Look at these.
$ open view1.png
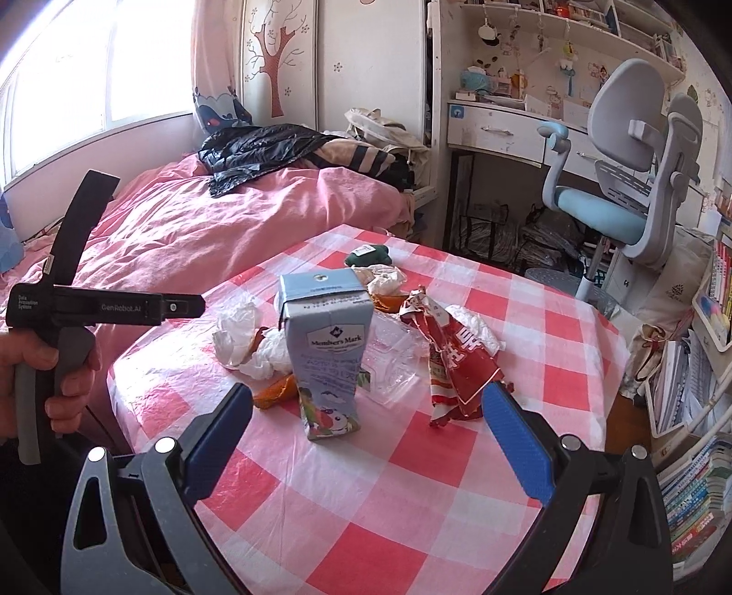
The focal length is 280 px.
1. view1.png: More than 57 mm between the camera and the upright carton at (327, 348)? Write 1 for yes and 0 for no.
1
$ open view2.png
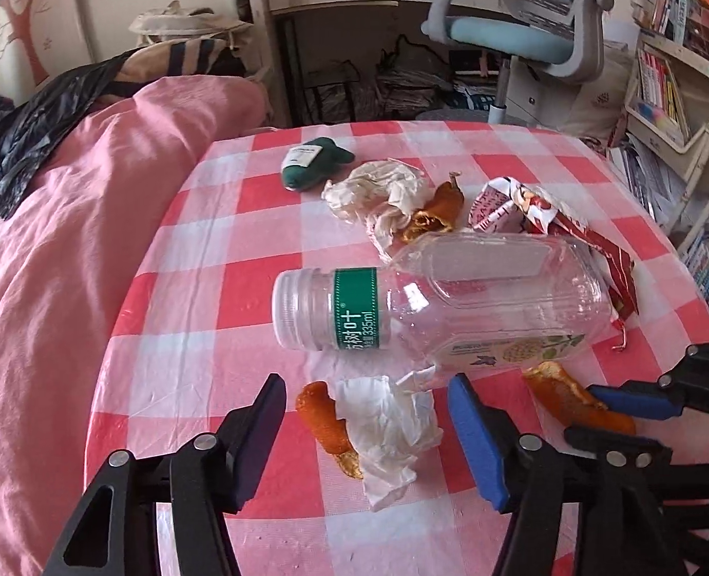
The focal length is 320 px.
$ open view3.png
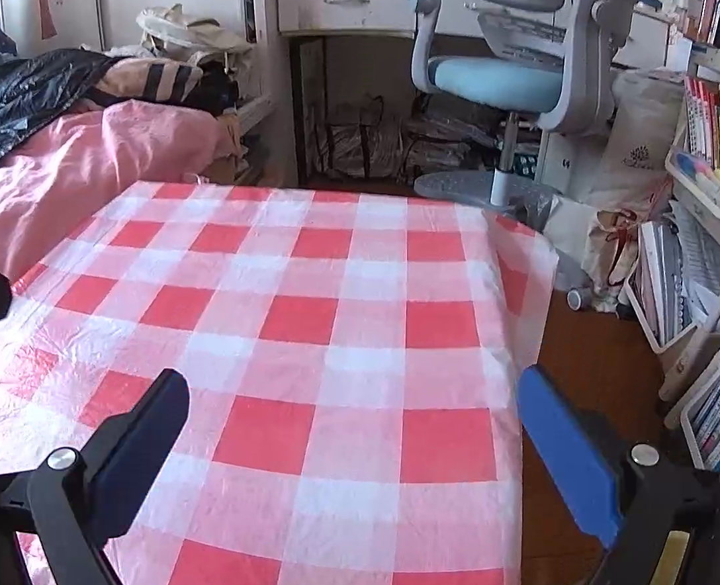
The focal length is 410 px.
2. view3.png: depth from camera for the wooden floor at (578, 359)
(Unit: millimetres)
around 809 mm
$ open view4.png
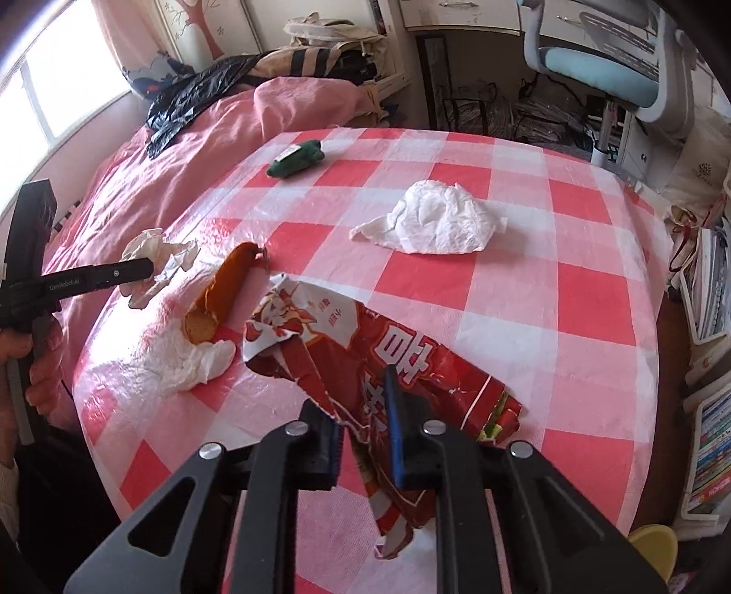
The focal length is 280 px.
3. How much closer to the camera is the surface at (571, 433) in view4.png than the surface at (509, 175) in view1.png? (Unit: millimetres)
1221 mm
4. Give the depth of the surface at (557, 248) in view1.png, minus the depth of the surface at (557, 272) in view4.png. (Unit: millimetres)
1003 mm
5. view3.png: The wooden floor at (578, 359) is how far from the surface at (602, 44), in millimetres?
around 642 mm
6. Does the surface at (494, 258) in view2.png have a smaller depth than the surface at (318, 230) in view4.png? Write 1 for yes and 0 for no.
1
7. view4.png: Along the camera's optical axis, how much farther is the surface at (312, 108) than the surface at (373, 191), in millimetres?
around 200 mm
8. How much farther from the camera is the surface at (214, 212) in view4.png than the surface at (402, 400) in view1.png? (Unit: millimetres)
56 mm
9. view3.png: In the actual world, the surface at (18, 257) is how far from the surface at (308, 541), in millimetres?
around 444 mm
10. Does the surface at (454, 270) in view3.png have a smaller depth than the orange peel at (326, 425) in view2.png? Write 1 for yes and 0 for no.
0
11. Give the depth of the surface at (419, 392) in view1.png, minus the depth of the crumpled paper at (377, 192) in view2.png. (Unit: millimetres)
35 mm
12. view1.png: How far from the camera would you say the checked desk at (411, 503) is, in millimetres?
around 154 mm
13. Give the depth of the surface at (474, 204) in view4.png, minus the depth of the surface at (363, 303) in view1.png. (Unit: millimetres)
27 mm
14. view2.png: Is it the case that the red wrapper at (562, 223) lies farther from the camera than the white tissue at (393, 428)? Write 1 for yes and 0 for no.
1
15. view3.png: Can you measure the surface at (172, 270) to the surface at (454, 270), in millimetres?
around 269 mm
